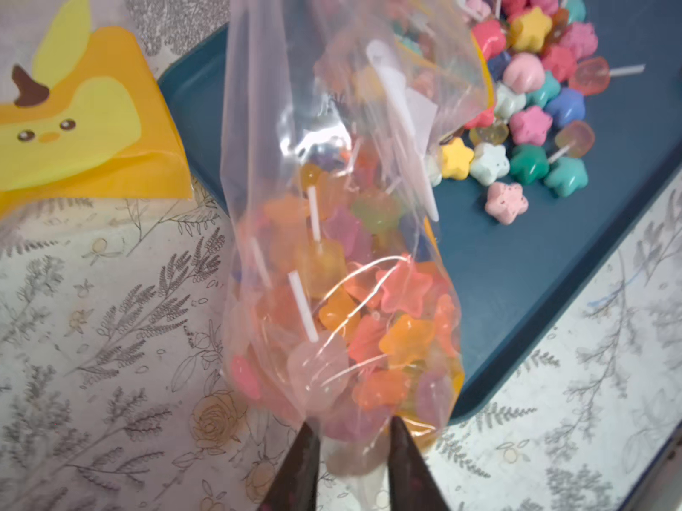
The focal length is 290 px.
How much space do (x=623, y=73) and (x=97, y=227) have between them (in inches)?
14.03

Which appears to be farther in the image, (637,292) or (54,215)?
(54,215)

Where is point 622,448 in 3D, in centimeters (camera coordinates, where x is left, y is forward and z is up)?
(-15.5, 14.5, -9.9)

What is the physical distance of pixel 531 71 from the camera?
0.533ft

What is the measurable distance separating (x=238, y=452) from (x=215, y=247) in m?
0.108

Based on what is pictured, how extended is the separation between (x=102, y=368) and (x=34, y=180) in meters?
0.098

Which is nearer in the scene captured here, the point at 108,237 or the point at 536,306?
the point at 536,306

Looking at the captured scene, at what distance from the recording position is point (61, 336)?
0.172 metres

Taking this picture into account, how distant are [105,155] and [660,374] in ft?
1.078

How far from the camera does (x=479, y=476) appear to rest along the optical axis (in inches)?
5.70

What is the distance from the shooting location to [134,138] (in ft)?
0.542

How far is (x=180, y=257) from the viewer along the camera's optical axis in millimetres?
178

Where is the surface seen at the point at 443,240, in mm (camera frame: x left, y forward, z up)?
(-62, 169, 8)

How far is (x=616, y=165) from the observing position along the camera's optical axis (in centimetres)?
17.6

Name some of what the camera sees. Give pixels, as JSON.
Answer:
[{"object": "clear ziploc bag", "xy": [333, 222]}]

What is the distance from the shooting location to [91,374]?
16.6 cm

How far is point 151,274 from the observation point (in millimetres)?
177
